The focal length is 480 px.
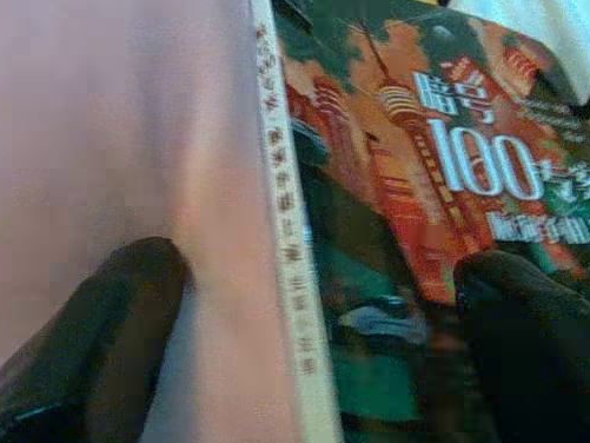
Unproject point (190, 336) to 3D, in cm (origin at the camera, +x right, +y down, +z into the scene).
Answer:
(-2.0, 2.2, 9.1)

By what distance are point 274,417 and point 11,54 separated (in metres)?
0.085

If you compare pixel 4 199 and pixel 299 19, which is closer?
pixel 4 199

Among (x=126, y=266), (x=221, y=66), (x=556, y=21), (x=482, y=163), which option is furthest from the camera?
(x=556, y=21)

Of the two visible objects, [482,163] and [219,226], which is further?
[482,163]

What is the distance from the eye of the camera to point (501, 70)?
17.3 cm

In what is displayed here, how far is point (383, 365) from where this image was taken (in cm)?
9.6

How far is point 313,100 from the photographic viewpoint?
0.119 meters

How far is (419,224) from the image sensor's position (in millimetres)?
119

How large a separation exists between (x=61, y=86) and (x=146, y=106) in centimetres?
1.7

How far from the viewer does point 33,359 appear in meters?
0.062

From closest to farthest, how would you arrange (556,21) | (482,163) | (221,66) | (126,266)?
(126,266) → (221,66) → (482,163) → (556,21)

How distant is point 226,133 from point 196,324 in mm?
40

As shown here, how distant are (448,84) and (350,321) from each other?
9.4 cm

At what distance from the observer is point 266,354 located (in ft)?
0.297

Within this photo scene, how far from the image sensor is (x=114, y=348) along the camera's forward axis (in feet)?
0.212

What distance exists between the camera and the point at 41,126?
8.8 centimetres

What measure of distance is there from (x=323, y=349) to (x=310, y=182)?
1.49 inches

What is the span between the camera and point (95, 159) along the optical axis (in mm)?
92

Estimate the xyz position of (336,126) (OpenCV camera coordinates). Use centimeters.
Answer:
(1.0, -2.4, 12.0)

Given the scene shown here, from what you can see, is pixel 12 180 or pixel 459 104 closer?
pixel 12 180

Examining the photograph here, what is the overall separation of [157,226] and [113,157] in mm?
16

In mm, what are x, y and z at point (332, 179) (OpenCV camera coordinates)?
(9, -10, 111)
